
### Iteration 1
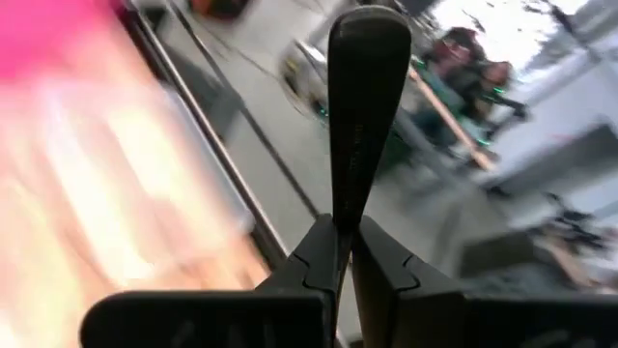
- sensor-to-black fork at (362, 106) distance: 6 cm
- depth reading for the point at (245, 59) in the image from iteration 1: 245 cm

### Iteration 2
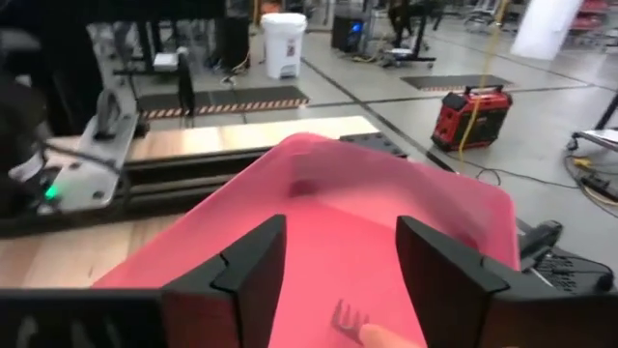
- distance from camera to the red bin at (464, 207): 24 cm

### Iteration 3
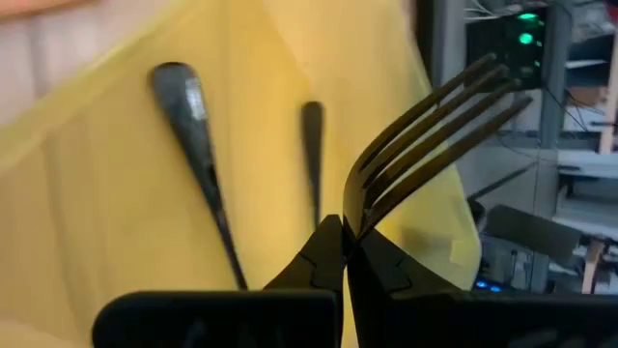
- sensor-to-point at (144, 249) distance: 13 cm
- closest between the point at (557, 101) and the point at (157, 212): the point at (157, 212)
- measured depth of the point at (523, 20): 196 cm
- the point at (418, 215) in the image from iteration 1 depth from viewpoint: 291 cm
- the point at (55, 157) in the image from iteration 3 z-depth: 11 cm

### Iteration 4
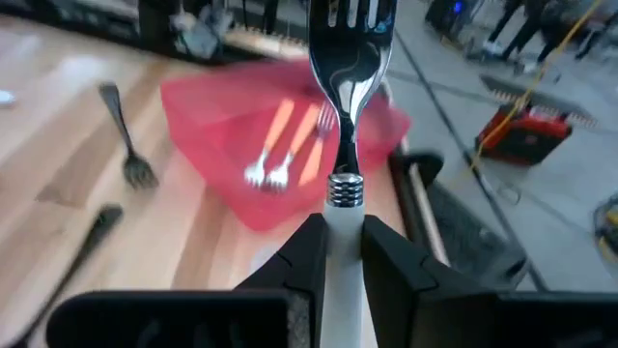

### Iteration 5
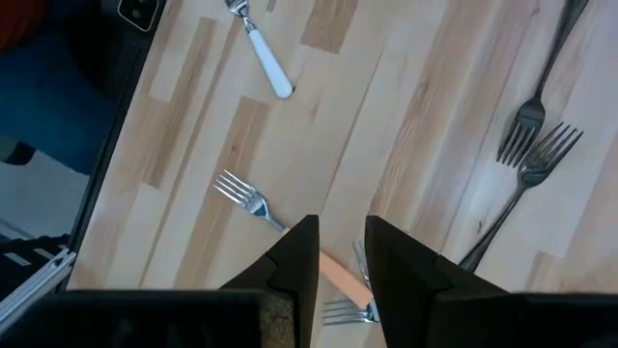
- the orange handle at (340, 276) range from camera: 31 cm

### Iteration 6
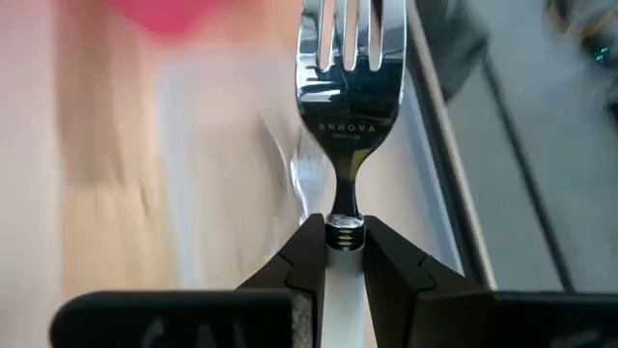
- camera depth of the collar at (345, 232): 9 cm
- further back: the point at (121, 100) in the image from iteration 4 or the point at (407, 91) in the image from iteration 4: the point at (407, 91) in the image from iteration 4
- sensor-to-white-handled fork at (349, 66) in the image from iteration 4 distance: 9 cm
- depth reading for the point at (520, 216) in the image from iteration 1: 343 cm
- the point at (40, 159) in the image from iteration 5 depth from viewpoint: 117 cm
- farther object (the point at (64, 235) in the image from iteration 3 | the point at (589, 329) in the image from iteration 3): the point at (64, 235) in the image from iteration 3
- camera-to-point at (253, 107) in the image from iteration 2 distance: 263 cm
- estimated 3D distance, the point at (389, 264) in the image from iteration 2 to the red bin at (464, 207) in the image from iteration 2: 7 cm
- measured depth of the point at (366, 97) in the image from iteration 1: 6 cm
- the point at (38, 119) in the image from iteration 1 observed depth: 30 cm
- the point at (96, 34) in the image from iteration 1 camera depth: 41 cm
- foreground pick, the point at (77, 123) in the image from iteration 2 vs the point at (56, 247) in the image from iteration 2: the point at (56, 247) in the image from iteration 2
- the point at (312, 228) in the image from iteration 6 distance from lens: 9 cm
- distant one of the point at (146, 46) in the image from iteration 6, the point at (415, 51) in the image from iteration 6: the point at (415, 51) in the image from iteration 6
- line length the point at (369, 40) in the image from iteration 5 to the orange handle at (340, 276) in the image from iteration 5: 24 cm
